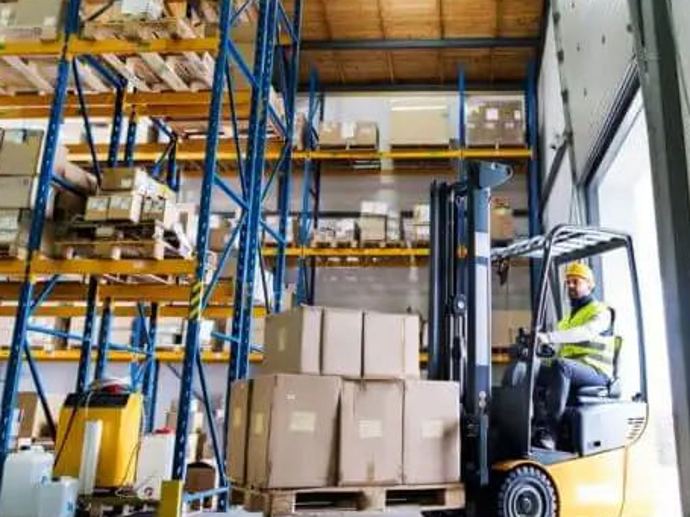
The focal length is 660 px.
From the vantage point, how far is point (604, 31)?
19.9 ft

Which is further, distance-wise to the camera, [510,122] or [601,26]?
[510,122]

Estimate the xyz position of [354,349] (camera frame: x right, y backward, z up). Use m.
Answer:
(0.07, -4.65, -0.63)

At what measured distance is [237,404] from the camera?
5.03 meters

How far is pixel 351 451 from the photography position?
4381 mm

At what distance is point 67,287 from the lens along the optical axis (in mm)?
8329

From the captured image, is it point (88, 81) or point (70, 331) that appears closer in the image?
point (88, 81)

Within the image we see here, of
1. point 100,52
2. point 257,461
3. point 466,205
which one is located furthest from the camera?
point 100,52

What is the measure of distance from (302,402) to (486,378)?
4.68ft

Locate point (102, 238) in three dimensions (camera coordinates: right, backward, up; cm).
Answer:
(-234, -667, 19)

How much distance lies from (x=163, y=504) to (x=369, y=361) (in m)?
2.10

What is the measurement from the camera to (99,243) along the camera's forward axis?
6.63 m

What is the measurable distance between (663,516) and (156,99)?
275 inches

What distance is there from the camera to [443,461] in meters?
4.54

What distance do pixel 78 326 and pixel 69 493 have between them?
796 centimetres

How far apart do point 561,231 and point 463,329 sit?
108 cm

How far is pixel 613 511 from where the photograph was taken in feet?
15.7

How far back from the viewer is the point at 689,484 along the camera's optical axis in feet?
12.8

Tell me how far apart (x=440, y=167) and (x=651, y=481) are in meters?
9.03

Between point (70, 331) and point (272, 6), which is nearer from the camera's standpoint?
point (272, 6)

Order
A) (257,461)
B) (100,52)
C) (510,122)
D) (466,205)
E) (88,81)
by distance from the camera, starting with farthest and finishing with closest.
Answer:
(510,122) → (88,81) → (100,52) → (466,205) → (257,461)

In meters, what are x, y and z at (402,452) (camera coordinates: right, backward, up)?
(0.39, -4.47, -1.30)

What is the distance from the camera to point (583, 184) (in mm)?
7706
